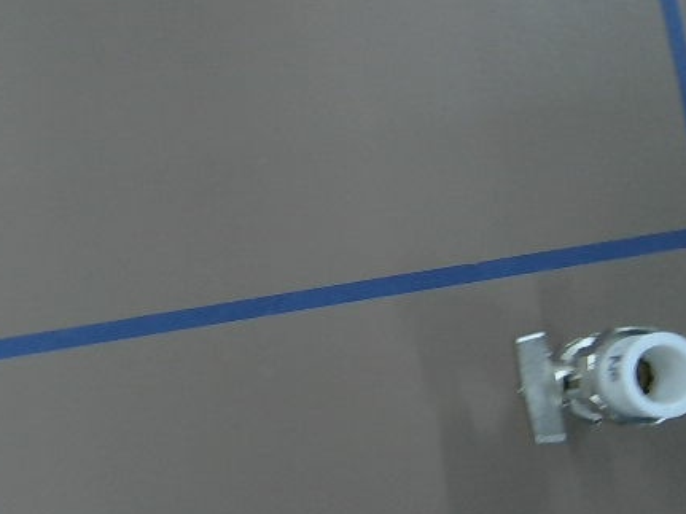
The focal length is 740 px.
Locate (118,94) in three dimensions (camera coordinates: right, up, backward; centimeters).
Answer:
(-11.8, 8.5, -38.4)

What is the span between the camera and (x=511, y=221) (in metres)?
0.40

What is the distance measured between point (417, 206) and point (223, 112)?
113 millimetres

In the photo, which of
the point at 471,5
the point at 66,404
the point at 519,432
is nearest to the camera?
the point at 66,404

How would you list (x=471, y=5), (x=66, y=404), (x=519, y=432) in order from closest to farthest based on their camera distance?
(x=66, y=404)
(x=519, y=432)
(x=471, y=5)

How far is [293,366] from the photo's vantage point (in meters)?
0.37

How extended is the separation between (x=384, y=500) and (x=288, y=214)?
154 millimetres

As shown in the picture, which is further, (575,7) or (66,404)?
(575,7)

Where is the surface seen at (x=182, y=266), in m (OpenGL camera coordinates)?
(-0.082, -0.005, -0.374)

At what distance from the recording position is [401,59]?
40.6 cm

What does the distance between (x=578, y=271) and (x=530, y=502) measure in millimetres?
122

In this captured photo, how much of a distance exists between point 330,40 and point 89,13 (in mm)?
128

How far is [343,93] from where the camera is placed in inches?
15.69

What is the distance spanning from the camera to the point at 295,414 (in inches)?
14.53

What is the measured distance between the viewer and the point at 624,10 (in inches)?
16.76

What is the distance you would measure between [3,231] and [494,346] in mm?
258

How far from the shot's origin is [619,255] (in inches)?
15.85

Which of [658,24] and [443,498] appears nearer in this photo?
[443,498]

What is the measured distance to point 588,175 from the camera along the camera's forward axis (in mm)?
408

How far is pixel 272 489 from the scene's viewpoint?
362mm

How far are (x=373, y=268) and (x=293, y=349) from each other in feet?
0.19

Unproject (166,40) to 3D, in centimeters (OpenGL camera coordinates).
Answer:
(-9.4, 11.5, -39.2)

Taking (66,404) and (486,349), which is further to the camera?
(486,349)
